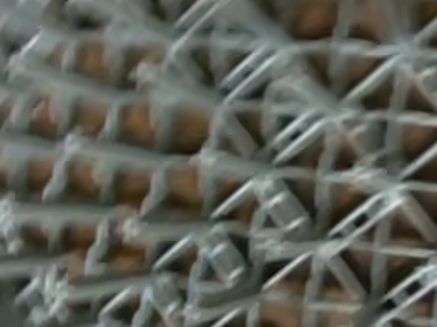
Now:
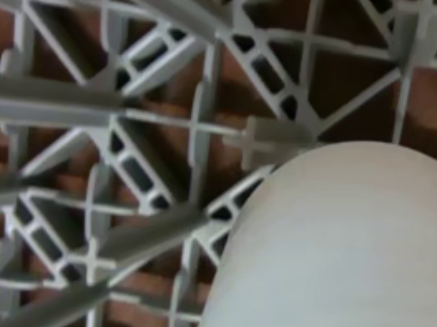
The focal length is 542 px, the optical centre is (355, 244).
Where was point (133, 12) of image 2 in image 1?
[282, 111]
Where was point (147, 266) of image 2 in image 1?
[287, 276]
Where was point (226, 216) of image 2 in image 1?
[341, 238]
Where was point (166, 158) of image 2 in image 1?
[301, 202]
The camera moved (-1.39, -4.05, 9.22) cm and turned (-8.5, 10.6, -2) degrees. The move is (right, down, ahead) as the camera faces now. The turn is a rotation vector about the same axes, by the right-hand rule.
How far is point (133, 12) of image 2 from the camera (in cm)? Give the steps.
Same point in image 1: (282, 111)
Lens distortion: small
Without the rotation = (282, 111) rotated by (8.5, -10.6, 2) degrees = (176, 9)
Disparity in x = 176 - 133 = 43 px
Pixels from centre = 176 - 355 = -179 px
Depth = (focal length * move right - pixels from centre * move ahead) / disparity = (542 * (-1.39) - (-179) * 9.22) / 43 = (-753.38 - (-1650.38)) / 43 = 897 / 43 = 20.9 cm
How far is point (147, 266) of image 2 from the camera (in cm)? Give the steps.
Same point in image 1: (287, 276)
Lens distortion: small
Without the rotation = (287, 276) rotated by (8.5, -10.6, 2) degrees = (181, 191)
Disparity in y = 191 - 266 = -75 px
Pixels from centre = 191 - 244 = -53 px
Depth = (focal length * move down - pixels from centre * move ahead) / disparity = (542 * (-4.05) - (-53) * 9.22) / (-75) = (-2195.1 - (-488.66)) / (-75) = -1706.44 / (-75) = 22.8 cm
